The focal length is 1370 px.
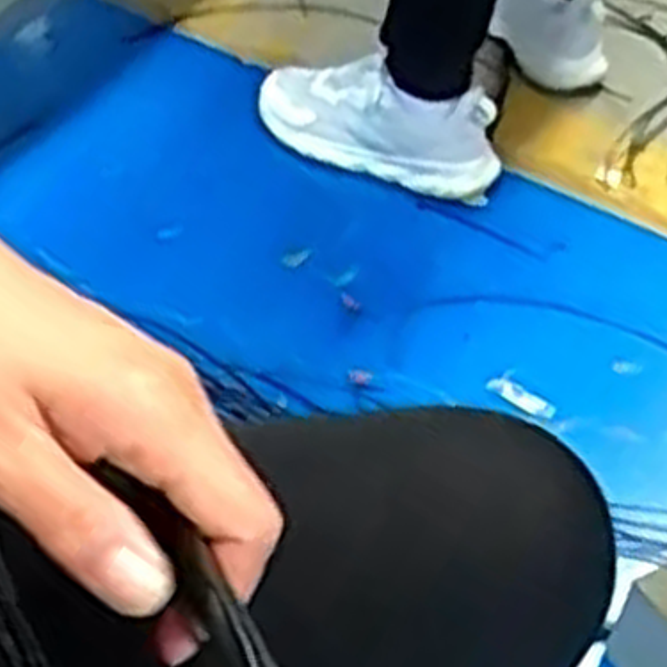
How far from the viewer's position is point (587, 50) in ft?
4.561

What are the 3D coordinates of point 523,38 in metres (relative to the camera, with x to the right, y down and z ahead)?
(0.189, -0.292, 1.427)

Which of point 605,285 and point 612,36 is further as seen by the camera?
point 612,36

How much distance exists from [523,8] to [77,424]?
1.150m

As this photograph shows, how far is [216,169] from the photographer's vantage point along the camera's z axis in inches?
54.42

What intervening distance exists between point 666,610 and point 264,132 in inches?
26.48

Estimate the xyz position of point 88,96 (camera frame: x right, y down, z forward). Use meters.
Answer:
(-0.262, -0.250, 1.479)

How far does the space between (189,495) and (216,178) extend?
3.459 ft

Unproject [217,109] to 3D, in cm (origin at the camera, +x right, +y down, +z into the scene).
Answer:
(-11.9, -22.6, 142.3)

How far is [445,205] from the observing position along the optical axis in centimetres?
129.8

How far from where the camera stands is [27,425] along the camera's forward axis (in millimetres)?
340

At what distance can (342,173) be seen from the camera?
131.8cm

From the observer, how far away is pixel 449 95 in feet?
4.140

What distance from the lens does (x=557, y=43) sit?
55.53 inches

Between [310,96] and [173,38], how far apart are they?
0.214m

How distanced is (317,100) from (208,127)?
13.8 cm

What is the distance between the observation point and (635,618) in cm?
93.6

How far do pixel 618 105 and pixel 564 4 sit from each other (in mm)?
131

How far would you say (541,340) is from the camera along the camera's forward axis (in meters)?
1.223
